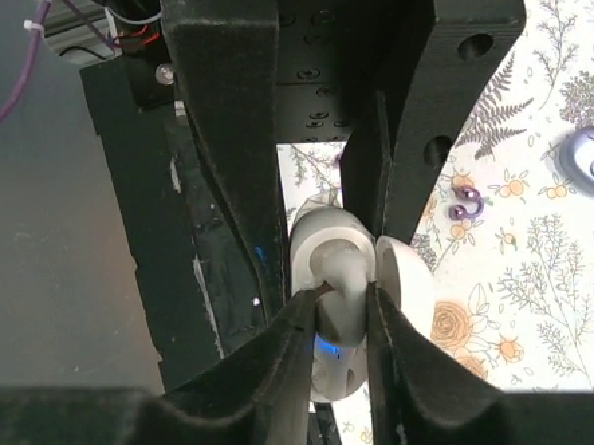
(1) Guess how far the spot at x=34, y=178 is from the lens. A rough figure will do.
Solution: 49 cm
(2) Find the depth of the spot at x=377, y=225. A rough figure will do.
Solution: 15 cm
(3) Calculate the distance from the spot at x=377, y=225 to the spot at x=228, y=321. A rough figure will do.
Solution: 32 cm
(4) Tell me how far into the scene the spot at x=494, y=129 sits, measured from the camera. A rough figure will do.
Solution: 43 cm
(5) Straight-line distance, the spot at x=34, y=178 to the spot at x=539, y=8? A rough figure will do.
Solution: 47 cm
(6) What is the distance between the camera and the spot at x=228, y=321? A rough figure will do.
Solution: 45 cm
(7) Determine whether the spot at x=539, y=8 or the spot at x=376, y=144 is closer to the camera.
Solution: the spot at x=376, y=144
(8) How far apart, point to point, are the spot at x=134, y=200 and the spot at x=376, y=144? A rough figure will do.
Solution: 36 cm
